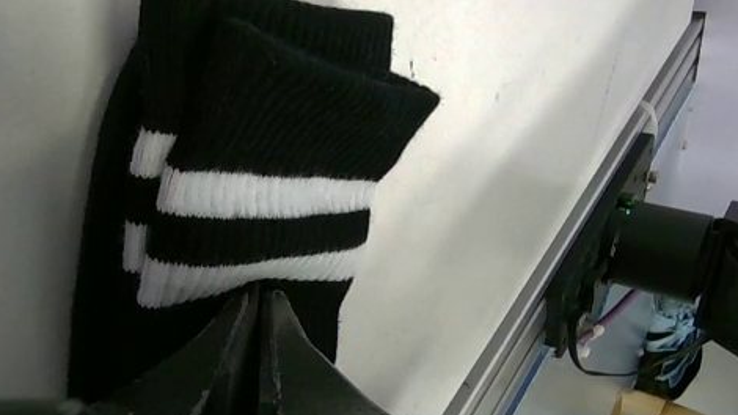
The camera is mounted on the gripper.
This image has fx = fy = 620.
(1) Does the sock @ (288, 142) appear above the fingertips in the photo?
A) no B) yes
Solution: B)
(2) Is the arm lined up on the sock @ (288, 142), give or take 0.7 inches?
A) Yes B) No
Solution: B)
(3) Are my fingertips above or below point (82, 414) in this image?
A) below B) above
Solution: B)
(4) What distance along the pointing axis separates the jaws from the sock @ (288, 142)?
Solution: 1.3 centimeters.
